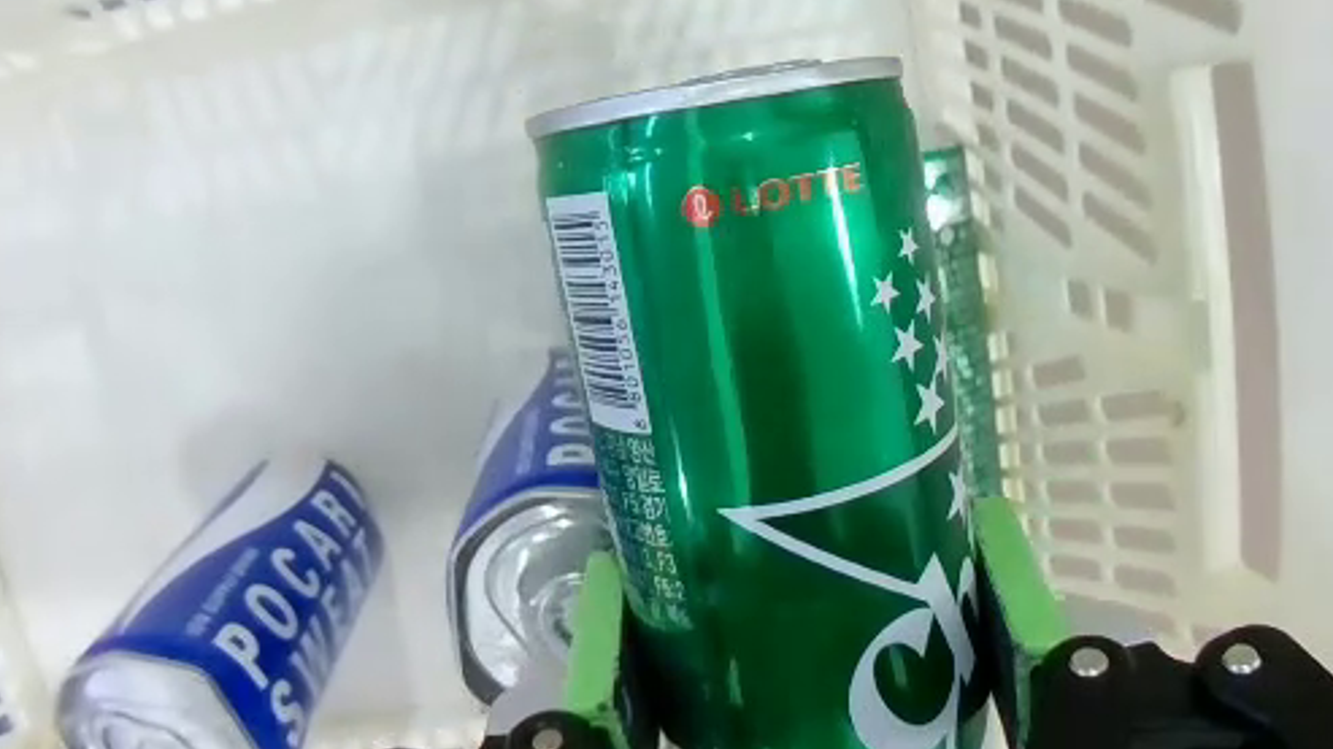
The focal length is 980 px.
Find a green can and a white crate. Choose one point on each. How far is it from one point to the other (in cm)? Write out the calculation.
Green can: at (777, 458), depth: about 10.8 cm
White crate: at (1264, 293), depth: about 16.3 cm
Gap across the image: about 9.0 cm
Depth gap = 16.3 - 10.8 = 5.5 cm
Straight-line distance = sqrt(gap across the image^2 + depth gap^2) = sqrt(9.0^2 + 5.5^2) = 10.5 cm
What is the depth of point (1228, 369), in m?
0.179
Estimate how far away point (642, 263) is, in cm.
10.8
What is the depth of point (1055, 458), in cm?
26.0
